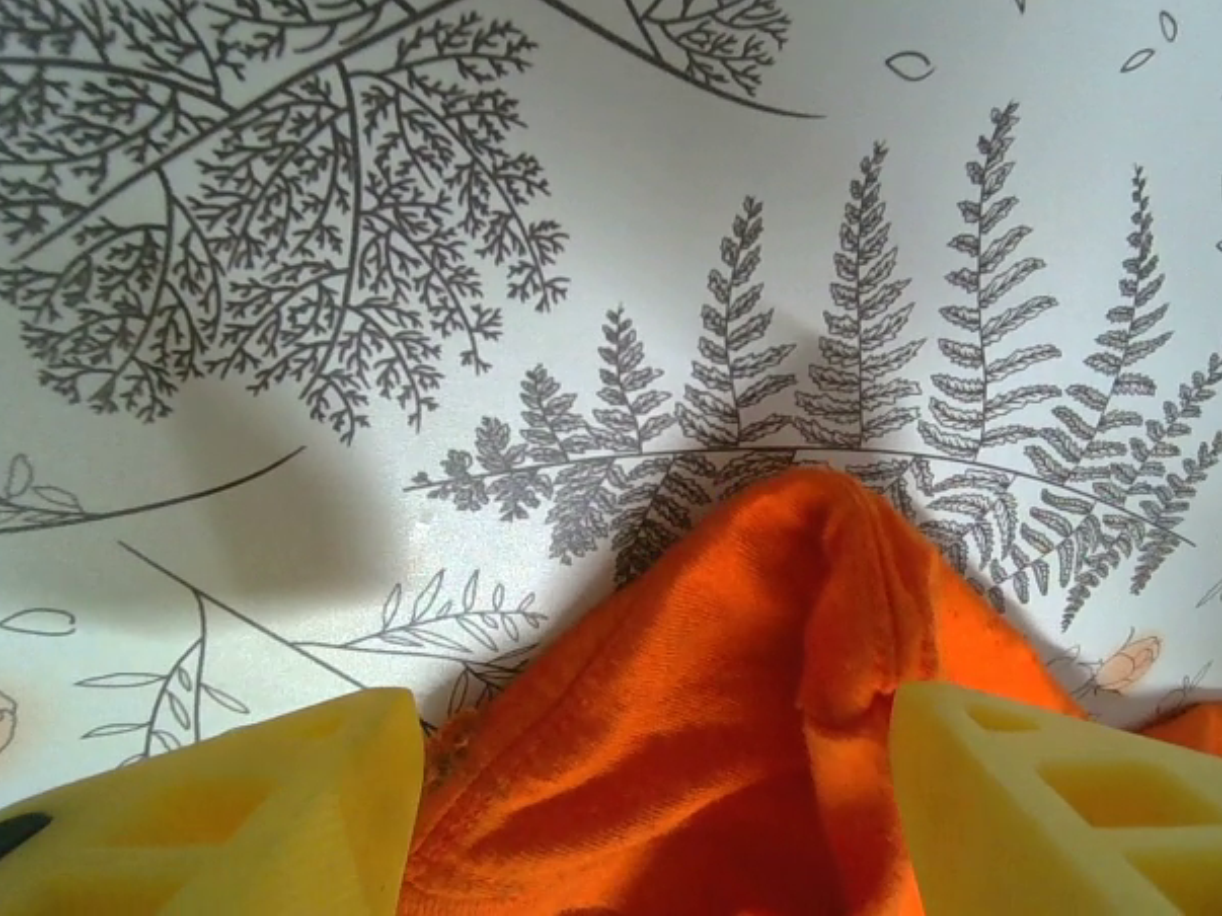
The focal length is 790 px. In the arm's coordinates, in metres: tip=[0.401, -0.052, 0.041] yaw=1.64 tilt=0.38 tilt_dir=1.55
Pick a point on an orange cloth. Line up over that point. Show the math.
Orange cloth: pixel (685, 754)
Spot straight below the gripper: (602, 616)
Error right in the picture ≈ 0.009 m
Error up in the picture ≈ -0.022 m
Picture right, in the arm's axes = (cos(yaw), sin(yaw)) = (cos(1.64), sin(1.64)) = (-0.069, 0.998)
Picture up, in the arm's axes = (-sin(yaw), cos(yaw)) = (-0.998, -0.069)
Move = error right × picture right + error up × picture up = 0.009 × (-0.069, 0.998) + (-0.022) × (-0.998, -0.069) = (0.021, 0.010) m
Target = tip + move = (0.401, -0.052) + (0.021, 0.010) = (0.422, -0.042) m
Length of the move = √(0.021² + 0.010²) = 0.023 m
Lined up to begin with (within 0.02 m)? 0.023 ≥ 0.02, so no
